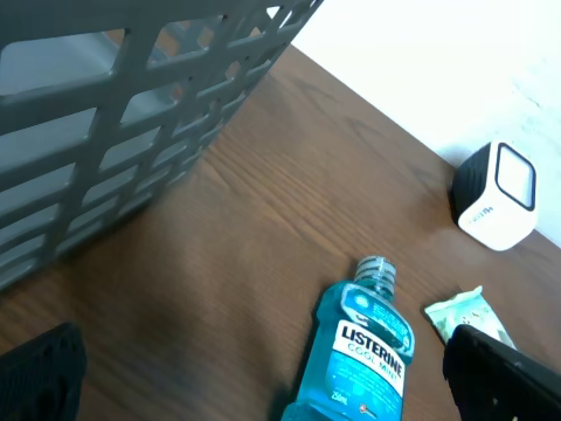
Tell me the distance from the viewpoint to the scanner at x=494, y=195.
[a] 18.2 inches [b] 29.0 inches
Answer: [a]
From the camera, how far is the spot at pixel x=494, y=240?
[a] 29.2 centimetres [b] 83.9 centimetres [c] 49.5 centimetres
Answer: [c]
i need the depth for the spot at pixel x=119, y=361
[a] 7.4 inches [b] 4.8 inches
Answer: [a]
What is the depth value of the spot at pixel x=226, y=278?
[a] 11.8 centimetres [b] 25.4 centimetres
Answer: [b]
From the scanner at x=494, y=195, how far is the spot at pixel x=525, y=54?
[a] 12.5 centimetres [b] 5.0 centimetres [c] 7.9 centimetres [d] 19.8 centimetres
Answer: [d]
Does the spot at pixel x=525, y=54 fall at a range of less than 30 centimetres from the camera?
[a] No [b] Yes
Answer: [a]
